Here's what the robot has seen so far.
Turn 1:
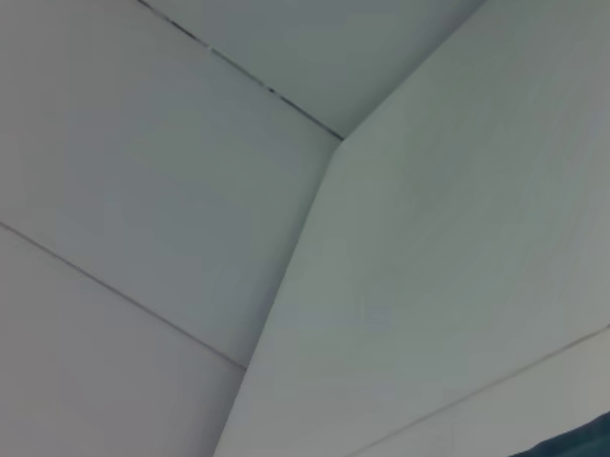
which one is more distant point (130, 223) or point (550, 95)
point (130, 223)
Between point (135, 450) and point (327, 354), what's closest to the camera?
point (327, 354)
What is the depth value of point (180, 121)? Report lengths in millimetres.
~1200 millimeters
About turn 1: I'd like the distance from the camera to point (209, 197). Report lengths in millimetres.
~1176 millimeters
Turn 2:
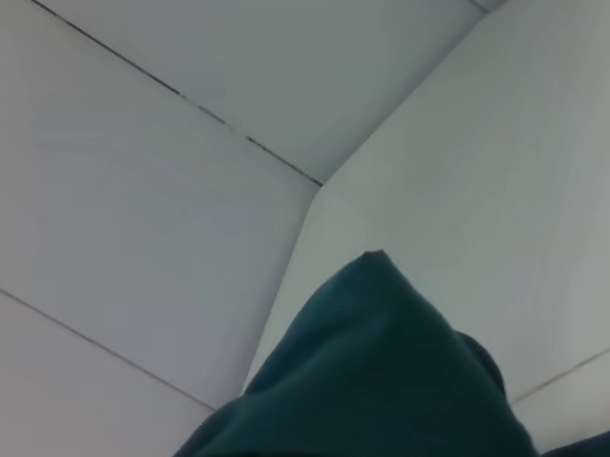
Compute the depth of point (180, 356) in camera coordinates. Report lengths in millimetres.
~1102 millimeters
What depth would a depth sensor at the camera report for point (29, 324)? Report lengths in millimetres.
~1028 millimeters
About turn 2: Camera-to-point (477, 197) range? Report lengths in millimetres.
~765 millimeters
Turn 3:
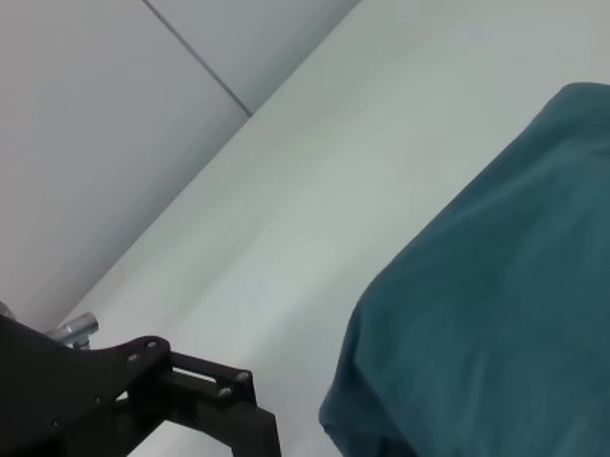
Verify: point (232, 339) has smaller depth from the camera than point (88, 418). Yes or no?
no
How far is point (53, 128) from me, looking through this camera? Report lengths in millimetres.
~817 millimeters
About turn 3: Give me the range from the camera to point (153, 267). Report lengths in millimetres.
~758 millimeters
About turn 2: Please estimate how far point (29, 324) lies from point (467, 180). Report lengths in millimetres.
~521 millimeters
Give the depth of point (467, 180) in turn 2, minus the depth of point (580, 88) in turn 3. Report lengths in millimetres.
359 millimeters
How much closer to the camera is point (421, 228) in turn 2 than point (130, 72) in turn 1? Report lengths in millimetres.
345 millimeters
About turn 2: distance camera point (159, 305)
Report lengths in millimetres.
~1121 millimeters
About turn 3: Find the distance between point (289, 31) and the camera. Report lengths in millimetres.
~899 millimeters
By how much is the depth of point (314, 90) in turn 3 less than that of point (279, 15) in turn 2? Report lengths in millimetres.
328 millimeters
